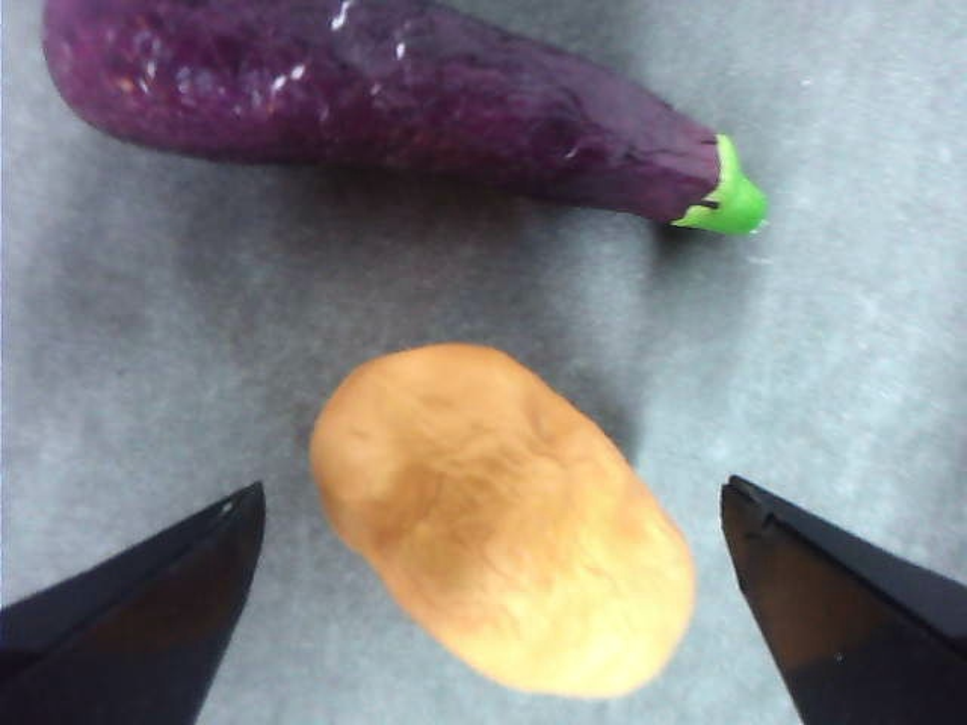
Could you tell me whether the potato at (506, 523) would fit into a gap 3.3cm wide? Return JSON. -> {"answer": false}
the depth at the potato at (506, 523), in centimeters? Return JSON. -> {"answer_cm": 13.1}
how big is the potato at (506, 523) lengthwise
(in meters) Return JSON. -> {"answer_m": 0.091}
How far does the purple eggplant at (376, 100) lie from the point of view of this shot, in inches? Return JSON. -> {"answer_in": 5.4}
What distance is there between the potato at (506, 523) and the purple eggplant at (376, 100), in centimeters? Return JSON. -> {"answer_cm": 8.7}
